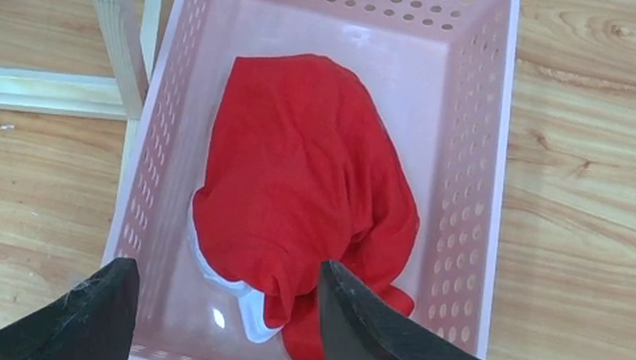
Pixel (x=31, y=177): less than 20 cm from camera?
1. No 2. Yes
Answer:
1.
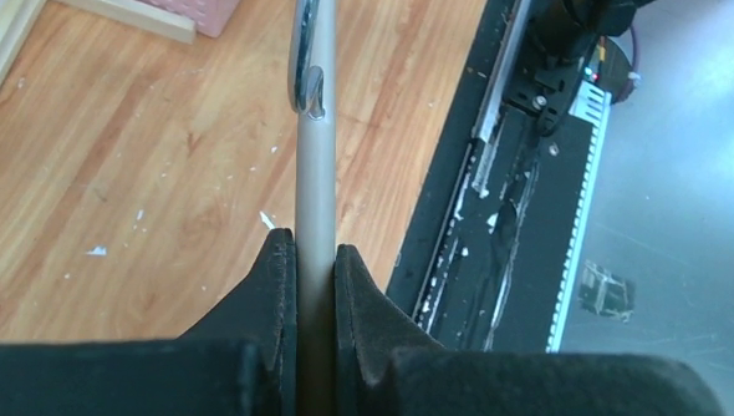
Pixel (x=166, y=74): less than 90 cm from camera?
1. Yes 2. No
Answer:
1.
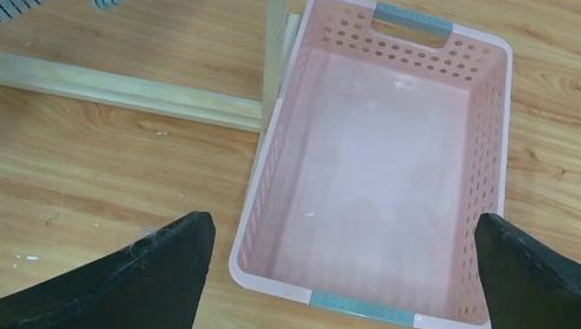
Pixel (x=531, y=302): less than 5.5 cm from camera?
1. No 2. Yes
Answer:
1.
